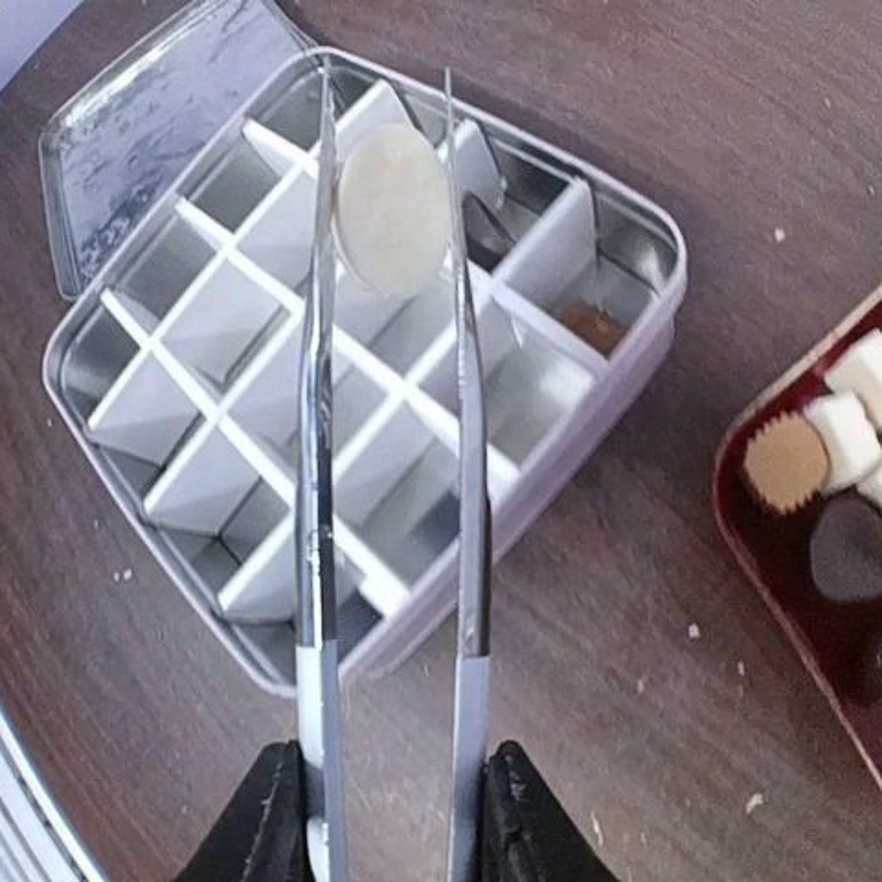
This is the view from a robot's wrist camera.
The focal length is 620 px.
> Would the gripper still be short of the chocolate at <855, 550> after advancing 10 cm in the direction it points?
No
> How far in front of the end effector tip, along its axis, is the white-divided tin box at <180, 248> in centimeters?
19.5 cm ahead.
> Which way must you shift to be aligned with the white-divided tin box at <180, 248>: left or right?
Left, no doubt.
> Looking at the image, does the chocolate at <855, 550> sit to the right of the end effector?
Yes
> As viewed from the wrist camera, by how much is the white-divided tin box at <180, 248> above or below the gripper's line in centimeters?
Go 6.0 cm up.
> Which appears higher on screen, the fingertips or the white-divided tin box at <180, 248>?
The white-divided tin box at <180, 248> is higher in the photo.
